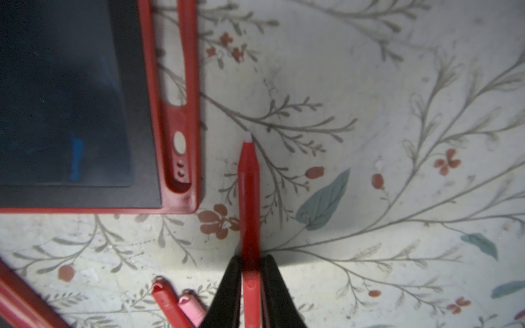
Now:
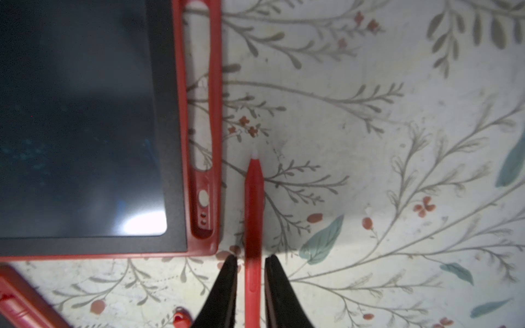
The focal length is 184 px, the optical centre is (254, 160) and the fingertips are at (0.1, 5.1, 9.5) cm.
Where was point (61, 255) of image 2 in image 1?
[13, 208]
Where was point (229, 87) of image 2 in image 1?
out of view
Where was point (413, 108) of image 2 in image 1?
[442, 26]
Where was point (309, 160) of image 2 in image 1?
[308, 95]
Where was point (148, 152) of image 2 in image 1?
[105, 75]
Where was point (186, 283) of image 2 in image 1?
[165, 248]
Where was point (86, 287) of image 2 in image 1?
[50, 250]
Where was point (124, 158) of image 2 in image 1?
[76, 84]
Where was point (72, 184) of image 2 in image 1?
[15, 117]
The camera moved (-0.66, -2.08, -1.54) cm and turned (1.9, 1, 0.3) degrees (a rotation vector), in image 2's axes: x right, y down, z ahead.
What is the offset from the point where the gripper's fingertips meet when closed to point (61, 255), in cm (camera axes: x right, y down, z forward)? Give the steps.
Match in image 1: (13, 208)
Lens distortion: small
With the camera's turn undone = (13, 208) rotated by (-1.9, -1, -0.3) degrees = (2, 217)
Parallax in x = 2 - 61 = -59 px
Pixels from centre = 2 - 254 = -252 px
Depth = (focal length * move right - pixels from centre * move ahead) / parallax = (184 * (-0.66) - (-252) * (-1.54)) / (-59) = (-121.44 - 388.08) / (-59) = -509.52 / (-59) = 8.6 cm
Right of the camera: about -9.1 cm
Down from the camera: about 4.2 cm
Offset = (right, down, depth) - fingertips = (-9.1, 4.2, 8.6) - (0.1, 5.1, 9.5) = (-9.2, -0.9, -0.9) cm
If I closed now, would that point be between the fingertips? no
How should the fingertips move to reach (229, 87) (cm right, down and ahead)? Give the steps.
Match in image 1: out of view, so can't triangulate
Estimated depth: about 7.5 cm
Right of the camera: about -1.0 cm
Down from the camera: about -2.8 cm
Offset = (right, down, depth) - fingertips = (-1.0, -2.8, 7.5) - (0.1, 5.1, 9.5) = (-1.1, -7.9, -2.0) cm
If I closed now, would that point be between the fingertips? no
